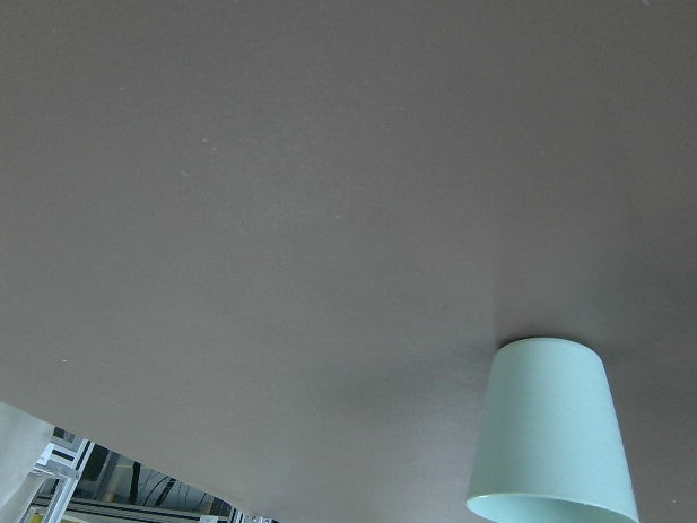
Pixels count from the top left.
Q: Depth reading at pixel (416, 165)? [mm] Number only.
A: 198
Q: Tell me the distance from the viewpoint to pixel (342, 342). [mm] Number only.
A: 330
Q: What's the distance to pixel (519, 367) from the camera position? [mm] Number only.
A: 268
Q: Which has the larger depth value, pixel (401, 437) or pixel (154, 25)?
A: pixel (401, 437)
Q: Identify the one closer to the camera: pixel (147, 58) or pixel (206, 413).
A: pixel (147, 58)
